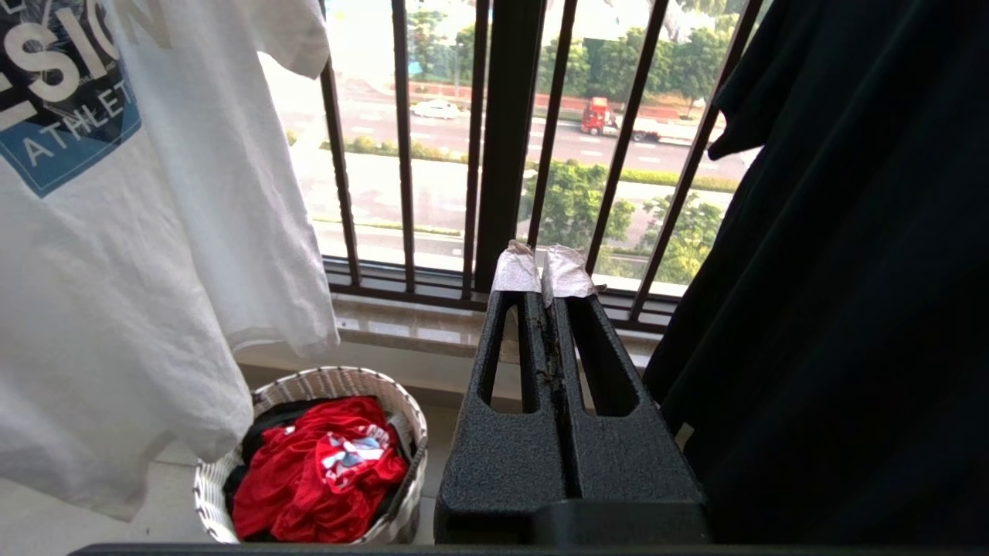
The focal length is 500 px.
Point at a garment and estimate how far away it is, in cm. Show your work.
Pixel: (327, 469)
Edge pixels: (249, 469), (406, 469)
Size in pixels = 406 - 249 = 157 px
Actual size ≈ 25.5 cm
Distance from the camera = focal length · actual size / size in pixels = 500 · 25.5 / 157 = 81.2 cm
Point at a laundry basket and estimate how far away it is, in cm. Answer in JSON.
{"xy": [327, 383], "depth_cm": 93.0}
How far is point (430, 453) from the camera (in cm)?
127.0
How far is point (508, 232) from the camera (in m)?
1.050
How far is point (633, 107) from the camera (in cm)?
79.4
